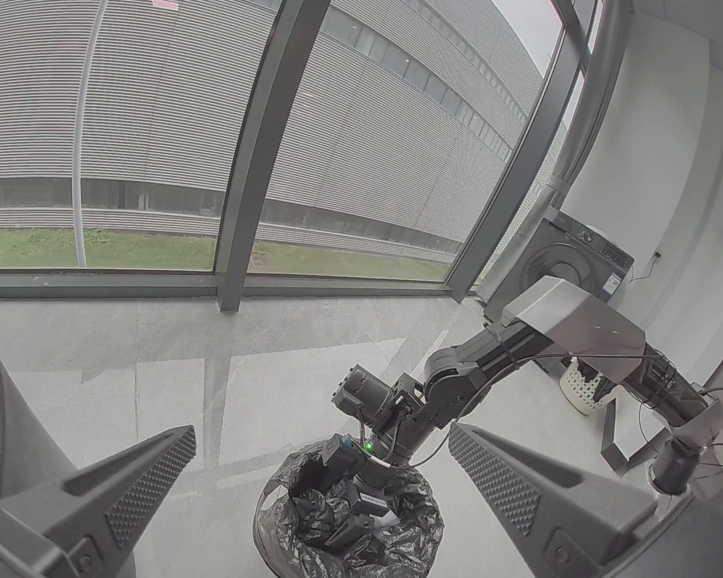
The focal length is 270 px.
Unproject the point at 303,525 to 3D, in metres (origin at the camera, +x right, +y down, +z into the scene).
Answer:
(-0.060, 0.290, 0.254)

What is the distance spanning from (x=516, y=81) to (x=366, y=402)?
1.640 m

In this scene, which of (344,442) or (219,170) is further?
(219,170)

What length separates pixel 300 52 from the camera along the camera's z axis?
496mm

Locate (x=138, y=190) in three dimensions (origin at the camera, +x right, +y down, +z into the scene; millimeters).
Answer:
(-618, -289, 572)

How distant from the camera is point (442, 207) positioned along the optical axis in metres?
1.337

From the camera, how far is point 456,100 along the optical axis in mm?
983

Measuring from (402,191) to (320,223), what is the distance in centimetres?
39.8

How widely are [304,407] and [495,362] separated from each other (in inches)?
21.43

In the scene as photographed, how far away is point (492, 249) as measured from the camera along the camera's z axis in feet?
5.173

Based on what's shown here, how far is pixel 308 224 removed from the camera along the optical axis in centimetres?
97.3

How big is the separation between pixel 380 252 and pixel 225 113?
878 mm

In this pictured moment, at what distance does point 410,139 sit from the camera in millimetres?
984

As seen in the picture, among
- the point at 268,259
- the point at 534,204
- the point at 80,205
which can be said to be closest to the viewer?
the point at 80,205

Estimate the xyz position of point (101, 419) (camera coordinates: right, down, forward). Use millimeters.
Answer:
(-530, 278, 359)

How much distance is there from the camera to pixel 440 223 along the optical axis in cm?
140.2

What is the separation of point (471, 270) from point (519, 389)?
791mm

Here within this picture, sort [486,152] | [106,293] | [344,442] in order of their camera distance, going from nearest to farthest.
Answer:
[344,442] → [106,293] → [486,152]

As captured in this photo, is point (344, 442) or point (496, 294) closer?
point (344, 442)

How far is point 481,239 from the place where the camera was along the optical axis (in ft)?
5.292

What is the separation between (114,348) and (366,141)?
3.352 ft

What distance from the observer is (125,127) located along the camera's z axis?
459 mm

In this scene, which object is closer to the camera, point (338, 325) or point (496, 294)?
point (338, 325)
